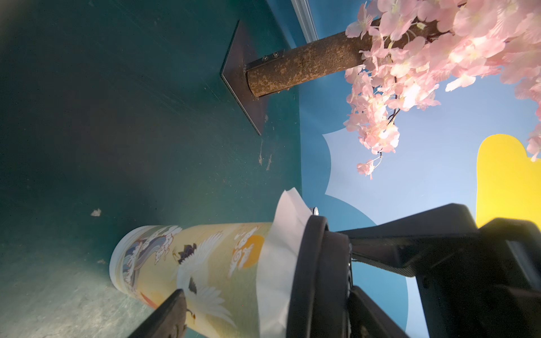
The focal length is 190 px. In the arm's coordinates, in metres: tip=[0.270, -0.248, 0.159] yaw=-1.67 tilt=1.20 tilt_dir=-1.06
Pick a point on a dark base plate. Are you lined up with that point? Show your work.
Dark base plate: at (241, 55)
Going straight down, the gripper lands at: (184, 265)
Gap right in the picture ≈ 0.177 m
Gap up in the picture ≈ 0.279 m
Picture right, in the arm's axes = (cos(yaw), sin(yaw)) = (cos(-1.67), sin(-1.67)) = (-0.099, -0.995)
Picture up, in the arm's axes = (-sin(yaw), cos(yaw)) = (0.995, -0.099)
Move = gap right × picture right + gap up × picture up = 0.177 × (-0.099, -0.995) + 0.279 × (0.995, -0.099) = (0.260, -0.204) m
Goal = tip + move = (0.270, -0.248) + (0.260, -0.204) = (0.530, -0.452) m
Distance to move = √(0.260² + (-0.204)²) = 0.330 m
Lined up (within 0.02 m)? 0.330 ≥ 0.02, so no
